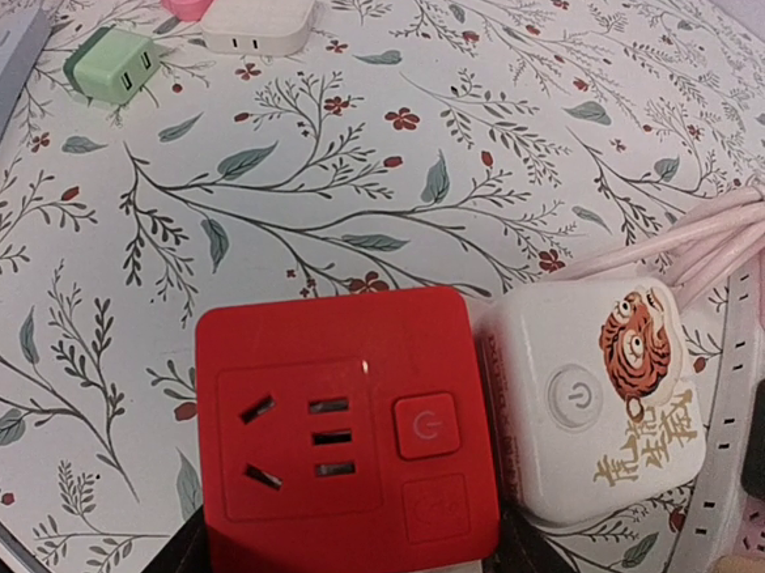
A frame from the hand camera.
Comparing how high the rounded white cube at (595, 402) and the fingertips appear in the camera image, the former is higher.
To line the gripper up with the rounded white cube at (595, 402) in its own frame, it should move 5.4 centimetres right and 2.9 centimetres up.
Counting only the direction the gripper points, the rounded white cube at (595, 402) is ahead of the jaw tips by 0.6 centimetres.
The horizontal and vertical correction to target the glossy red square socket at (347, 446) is 0.1 centimetres left and 2.6 centimetres up.
